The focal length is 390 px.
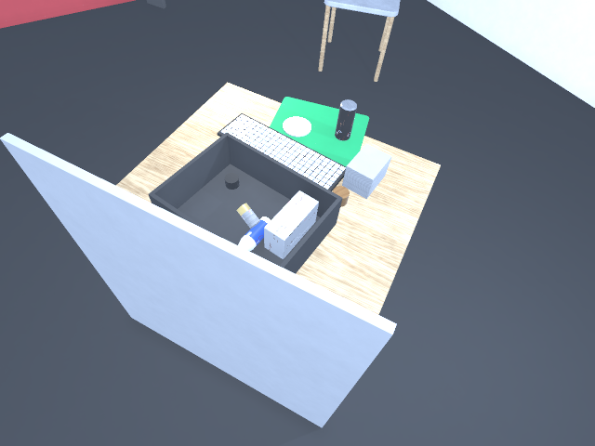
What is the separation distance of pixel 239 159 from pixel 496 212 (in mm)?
1483

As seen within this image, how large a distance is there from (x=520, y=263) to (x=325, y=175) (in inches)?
47.73

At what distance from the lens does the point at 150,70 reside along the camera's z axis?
253.7 centimetres

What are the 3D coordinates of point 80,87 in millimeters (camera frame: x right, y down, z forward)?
(-1327, -827, 2389)

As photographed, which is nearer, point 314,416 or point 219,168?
point 219,168

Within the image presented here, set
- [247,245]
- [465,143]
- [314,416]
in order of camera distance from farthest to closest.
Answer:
[465,143]
[314,416]
[247,245]

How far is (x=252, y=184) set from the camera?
1.188 meters

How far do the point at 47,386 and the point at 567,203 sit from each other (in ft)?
8.342

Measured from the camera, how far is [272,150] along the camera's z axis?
1.259 meters

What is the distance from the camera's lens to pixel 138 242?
860 mm

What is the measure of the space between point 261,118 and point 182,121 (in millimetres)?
1079

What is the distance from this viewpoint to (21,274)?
165.8 cm

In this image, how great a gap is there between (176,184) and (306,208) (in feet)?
1.171

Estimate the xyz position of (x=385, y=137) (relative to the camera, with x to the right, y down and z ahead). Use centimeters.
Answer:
(51.9, -50.8, 230.9)

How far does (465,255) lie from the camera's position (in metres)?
1.861

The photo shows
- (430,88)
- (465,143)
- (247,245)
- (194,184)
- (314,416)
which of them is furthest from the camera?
(430,88)

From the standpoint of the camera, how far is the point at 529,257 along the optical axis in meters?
1.876

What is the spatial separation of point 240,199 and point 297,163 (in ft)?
0.716

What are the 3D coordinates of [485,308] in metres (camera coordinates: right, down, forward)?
(0.822, 0.372, 1.708)

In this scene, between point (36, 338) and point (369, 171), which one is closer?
point (369, 171)

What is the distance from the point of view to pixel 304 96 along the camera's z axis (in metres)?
2.484

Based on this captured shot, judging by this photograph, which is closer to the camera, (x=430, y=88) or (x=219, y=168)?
(x=219, y=168)

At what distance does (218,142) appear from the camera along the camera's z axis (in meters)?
1.117
